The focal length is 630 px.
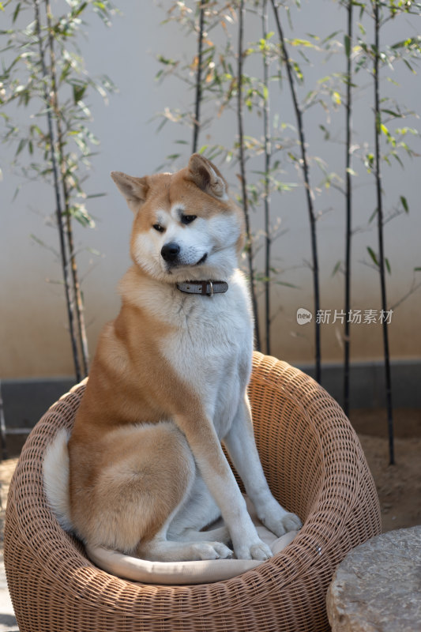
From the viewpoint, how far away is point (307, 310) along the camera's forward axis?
3.85 meters

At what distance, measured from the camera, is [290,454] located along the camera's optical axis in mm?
2107

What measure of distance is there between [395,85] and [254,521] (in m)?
2.61

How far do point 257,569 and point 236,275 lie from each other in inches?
34.2

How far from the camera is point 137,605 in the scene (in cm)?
148

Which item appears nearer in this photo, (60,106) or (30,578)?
(30,578)

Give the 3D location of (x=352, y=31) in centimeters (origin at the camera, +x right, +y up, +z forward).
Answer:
(78, 156, 347)

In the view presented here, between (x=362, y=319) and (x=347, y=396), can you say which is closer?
(x=347, y=396)

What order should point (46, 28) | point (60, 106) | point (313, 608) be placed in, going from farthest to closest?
point (60, 106) > point (46, 28) > point (313, 608)

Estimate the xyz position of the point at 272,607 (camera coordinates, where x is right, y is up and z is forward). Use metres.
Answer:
(0.15, -0.68, 1.47)

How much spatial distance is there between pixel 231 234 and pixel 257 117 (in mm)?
2006

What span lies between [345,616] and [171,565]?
0.47 m

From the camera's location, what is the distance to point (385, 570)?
4.70ft

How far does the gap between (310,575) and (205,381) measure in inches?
22.1

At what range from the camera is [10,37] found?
139 inches

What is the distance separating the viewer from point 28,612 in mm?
1632

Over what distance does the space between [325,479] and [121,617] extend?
0.66 m

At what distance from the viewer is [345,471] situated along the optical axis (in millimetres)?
1766

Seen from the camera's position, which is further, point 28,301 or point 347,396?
point 28,301

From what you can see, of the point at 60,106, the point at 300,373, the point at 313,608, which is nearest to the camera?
the point at 313,608

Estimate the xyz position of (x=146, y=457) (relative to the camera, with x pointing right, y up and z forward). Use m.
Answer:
(-0.17, -0.39, 1.73)

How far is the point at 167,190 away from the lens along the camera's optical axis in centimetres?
183

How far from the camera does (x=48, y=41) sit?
118 inches
